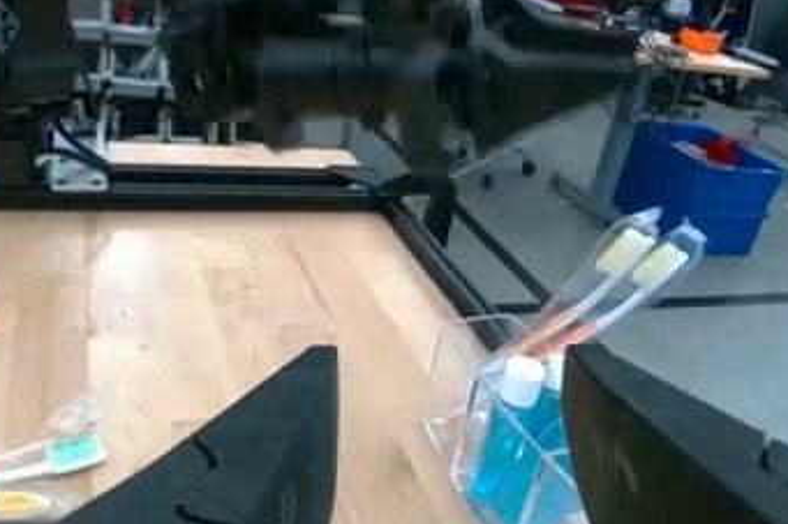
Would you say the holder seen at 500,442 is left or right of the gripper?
right
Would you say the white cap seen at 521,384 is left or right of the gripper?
right
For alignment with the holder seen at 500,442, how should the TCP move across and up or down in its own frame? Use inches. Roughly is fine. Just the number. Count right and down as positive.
2, 8
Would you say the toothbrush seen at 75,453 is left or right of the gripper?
left
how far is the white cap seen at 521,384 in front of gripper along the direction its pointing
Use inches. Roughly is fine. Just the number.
10
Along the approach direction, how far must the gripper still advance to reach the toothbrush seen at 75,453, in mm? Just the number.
260
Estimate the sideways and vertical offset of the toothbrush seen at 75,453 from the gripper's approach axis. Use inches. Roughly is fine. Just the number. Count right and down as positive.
-7, 8
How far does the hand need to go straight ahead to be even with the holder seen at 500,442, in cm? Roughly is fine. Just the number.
26
